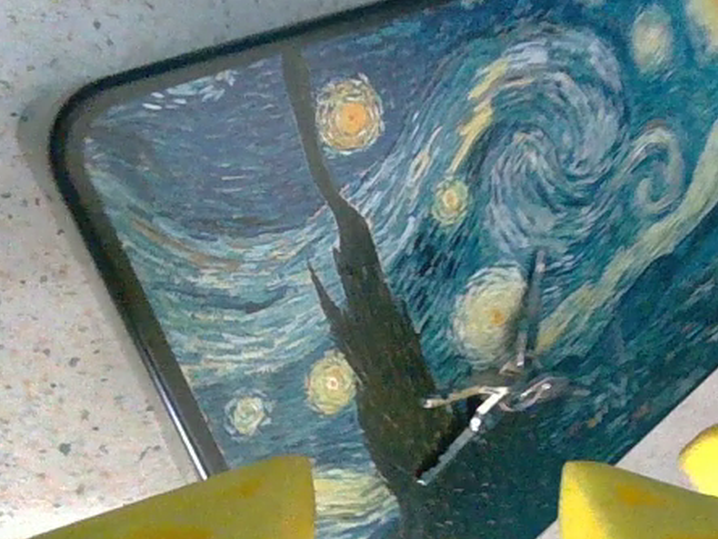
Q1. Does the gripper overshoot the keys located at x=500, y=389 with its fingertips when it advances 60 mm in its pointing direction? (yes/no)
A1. no

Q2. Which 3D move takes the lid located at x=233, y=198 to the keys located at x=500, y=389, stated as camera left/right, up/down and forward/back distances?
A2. 62 mm to the right, 51 mm down, 61 mm forward

